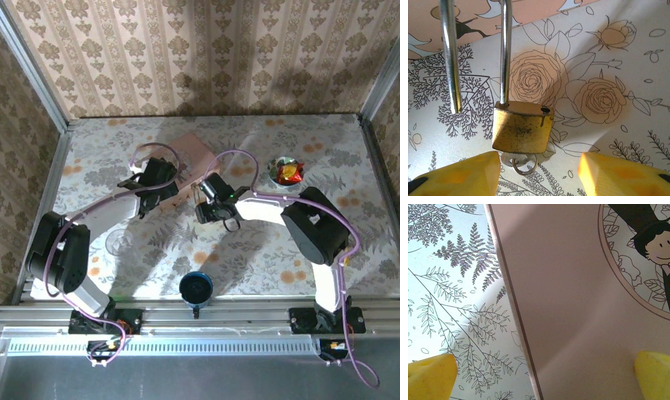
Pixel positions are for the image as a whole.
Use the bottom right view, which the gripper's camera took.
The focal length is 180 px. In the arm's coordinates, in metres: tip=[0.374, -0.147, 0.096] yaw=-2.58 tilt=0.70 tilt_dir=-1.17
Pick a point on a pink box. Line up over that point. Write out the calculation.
Pink box: at (576, 278)
Spot straight below the gripper: (543, 359)
Error right in the picture ≈ 0.020 m
Error up in the picture ≈ 0.047 m
Picture right, in the arm's axes = (cos(yaw), sin(yaw)) = (cos(-2.58), sin(-2.58)) = (-0.846, -0.533)
Picture up, in the arm's axes = (-sin(yaw), cos(yaw)) = (0.533, -0.846)
Move = error right × picture right + error up × picture up = 0.020 × (-0.846, -0.533) + 0.047 × (0.533, -0.846) = (0.008, -0.050) m
Goal = tip + move = (0.374, -0.147) + (0.008, -0.050) = (0.382, -0.197) m
Distance to move = √(0.008² + (-0.050)²) = 0.051 m
Lined up to begin with (within 0.02 m)? 0.051 ≥ 0.02, so no
